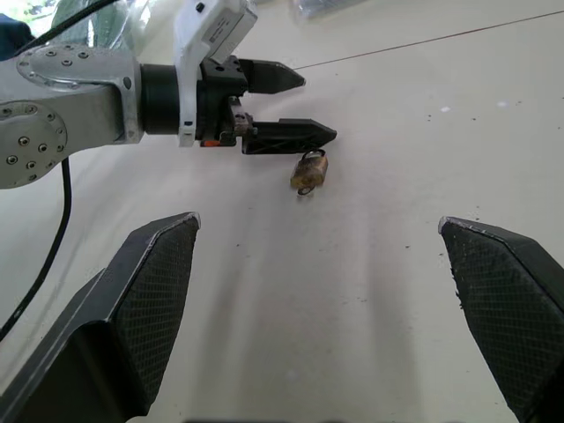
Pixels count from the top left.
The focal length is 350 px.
Question: Could you check which is nearer to the camera, the brass padlock at column 310, row 169 or the surface at column 161, row 359?
Answer: surface at column 161, row 359

Question: What distance is there between the surface at column 307, row 220 and the brass padlock at column 310, row 169 in m? Digits only.
Answer: 0.039

Question: What's the depth of the surface at column 307, row 220 in this frame in m? Digits only.
Answer: 0.216

Question: At what distance from the camera does the surface at column 234, row 387 appear in m? Digits only.
Answer: 0.168

Question: Would you say the surface at column 487, row 262 sits under 0.06 metres away from the camera?
Answer: nope

Question: Checking: how far is the surface at column 243, row 118 from my camera right now in m? Digits only.
Answer: 0.225

